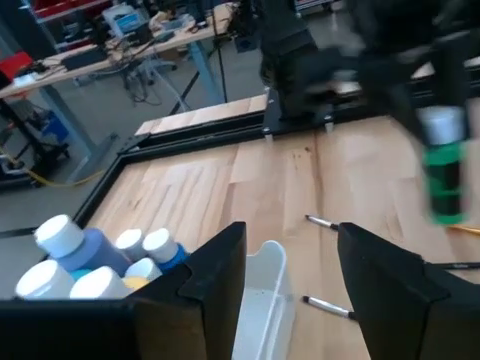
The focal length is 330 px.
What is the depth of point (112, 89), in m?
4.12
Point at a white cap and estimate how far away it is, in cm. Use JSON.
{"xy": [58, 233], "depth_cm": 24.4}
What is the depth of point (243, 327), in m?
0.32
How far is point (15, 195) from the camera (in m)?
2.61
